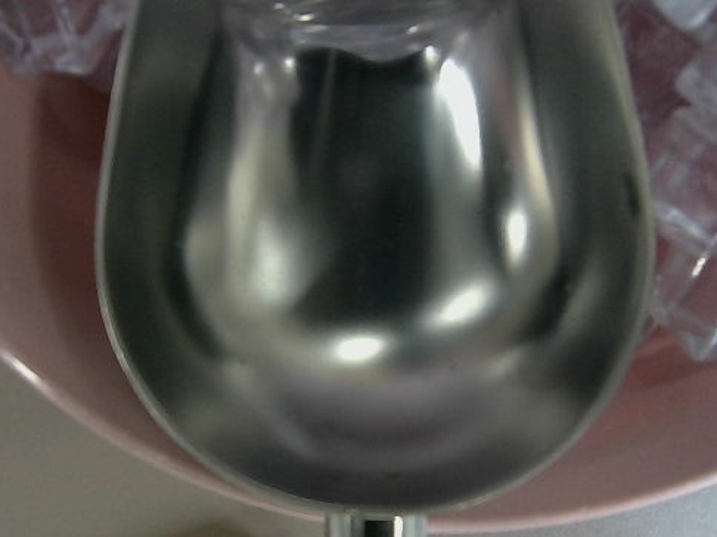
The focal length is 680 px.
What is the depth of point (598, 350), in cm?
12.6
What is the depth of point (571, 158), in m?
0.129
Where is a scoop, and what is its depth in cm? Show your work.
Location: (375, 230)
Edges: (109, 330), (638, 330)
Size in pixels = 638 − 109 = 529 px
Physical size ≈ 9.7 cm
Distance = focal length × physical size ÷ size in pixels = 680 × 9.7 ÷ 529 = 12.5 cm
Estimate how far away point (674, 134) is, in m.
0.127
